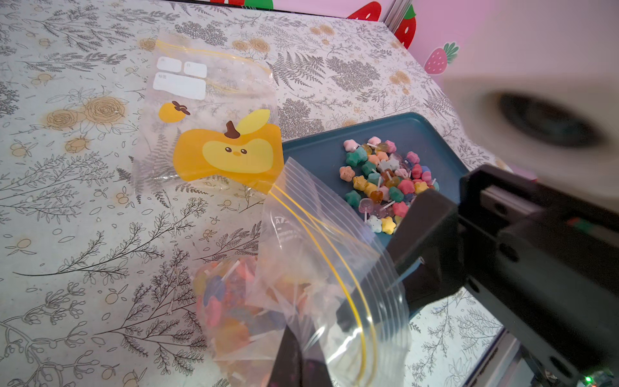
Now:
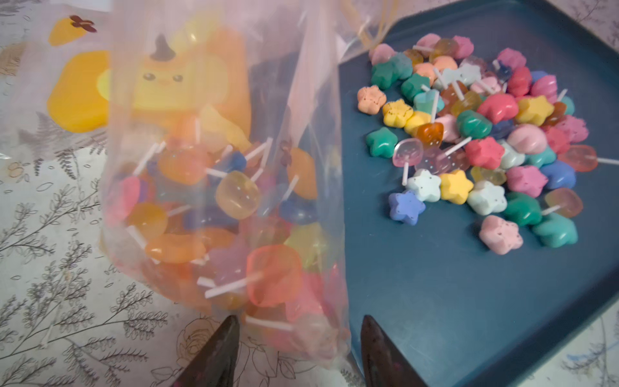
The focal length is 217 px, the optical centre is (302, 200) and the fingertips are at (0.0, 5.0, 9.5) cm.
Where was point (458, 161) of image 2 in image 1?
[389, 212]
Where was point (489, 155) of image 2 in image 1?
[402, 210]
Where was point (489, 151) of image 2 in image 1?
[402, 208]
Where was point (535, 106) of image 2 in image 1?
[421, 186]
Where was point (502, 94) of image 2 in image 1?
[408, 179]
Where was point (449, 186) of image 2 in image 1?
[385, 225]
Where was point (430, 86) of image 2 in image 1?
[375, 169]
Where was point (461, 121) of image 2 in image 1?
[391, 192]
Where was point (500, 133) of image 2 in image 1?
[407, 199]
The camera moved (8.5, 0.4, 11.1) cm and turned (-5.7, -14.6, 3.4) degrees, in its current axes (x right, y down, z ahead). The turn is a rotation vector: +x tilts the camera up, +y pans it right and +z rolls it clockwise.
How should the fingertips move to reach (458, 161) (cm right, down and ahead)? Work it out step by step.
In image 1: (389, 212)
Lens distortion: small, but non-square pixels can throw off triangulation
Depth ≈ 15.7 cm
Right of the camera ≈ 11.4 cm
Down from the camera ≈ -2.6 cm
From the fingertips = (right, down, depth) − fingertips = (11.4, -2.6, 15.7) − (0.0, 5.0, 9.5) = (11.4, -7.6, 6.2) cm
Would the fingertips close on that exact spot? no
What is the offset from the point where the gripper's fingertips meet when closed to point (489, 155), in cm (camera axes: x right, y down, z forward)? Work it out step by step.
In image 1: (402, 210)
Lens distortion: small, but non-square pixels can throw off triangulation
Depth ≈ 14.8 cm
Right of the camera ≈ 12.8 cm
Down from the camera ≈ -2.9 cm
From the fingertips = (right, down, depth) − fingertips = (12.8, -2.9, 14.8) − (0.0, 5.0, 9.5) = (12.8, -7.9, 5.3) cm
Would the fingertips close on that exact spot? no
